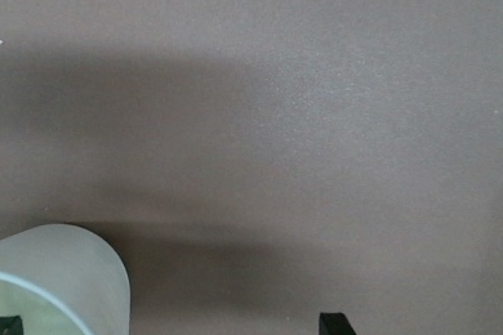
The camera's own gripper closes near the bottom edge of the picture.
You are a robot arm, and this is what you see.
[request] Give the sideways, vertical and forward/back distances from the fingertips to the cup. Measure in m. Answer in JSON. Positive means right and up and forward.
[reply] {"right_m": -0.03, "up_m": 0.03, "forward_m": -0.03}
